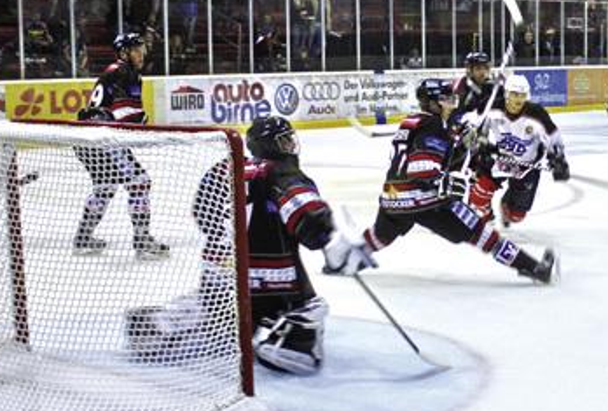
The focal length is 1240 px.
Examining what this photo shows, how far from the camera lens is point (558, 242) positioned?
766 centimetres

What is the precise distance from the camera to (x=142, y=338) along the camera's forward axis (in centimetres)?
431

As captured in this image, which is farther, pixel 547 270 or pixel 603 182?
pixel 603 182

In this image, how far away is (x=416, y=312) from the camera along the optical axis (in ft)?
18.3

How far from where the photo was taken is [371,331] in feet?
17.0

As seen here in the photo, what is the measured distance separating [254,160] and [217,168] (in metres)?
0.38

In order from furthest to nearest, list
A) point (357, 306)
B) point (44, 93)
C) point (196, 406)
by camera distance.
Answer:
point (44, 93) > point (357, 306) > point (196, 406)

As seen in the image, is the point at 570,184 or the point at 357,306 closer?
the point at 357,306

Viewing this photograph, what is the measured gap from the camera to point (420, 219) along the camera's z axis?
5864 mm

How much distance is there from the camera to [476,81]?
7.89 m

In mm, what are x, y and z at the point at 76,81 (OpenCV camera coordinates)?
(-2771, -1509, 15044)

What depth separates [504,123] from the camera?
764 centimetres

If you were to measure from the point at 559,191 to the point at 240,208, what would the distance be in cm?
668

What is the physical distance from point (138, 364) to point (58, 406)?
43 centimetres

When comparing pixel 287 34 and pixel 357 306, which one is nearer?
pixel 357 306

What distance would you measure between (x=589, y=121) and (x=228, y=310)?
1627cm

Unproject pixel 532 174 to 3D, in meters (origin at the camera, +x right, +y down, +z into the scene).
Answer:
(1.41, -0.19, 7.63)

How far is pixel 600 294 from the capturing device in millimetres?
5945

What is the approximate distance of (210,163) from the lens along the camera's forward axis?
165 inches

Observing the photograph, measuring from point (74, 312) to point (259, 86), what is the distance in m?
13.0

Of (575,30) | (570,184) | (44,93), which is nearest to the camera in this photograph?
(570,184)

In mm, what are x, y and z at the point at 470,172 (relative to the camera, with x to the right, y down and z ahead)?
(1056, -210, 7793)

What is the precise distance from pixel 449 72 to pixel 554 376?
1538cm
